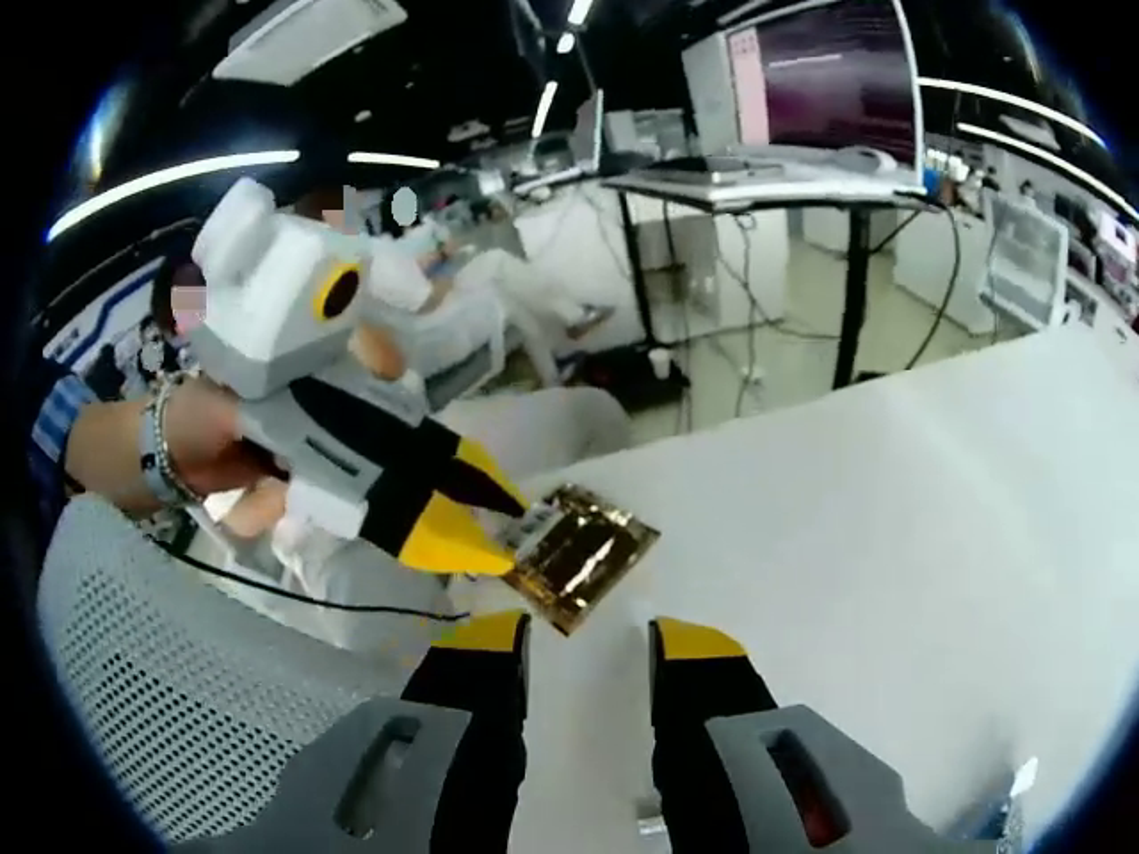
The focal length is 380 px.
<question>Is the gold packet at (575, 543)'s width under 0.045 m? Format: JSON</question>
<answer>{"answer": false}</answer>
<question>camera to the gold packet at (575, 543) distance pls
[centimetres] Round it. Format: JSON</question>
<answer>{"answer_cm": 17}</answer>
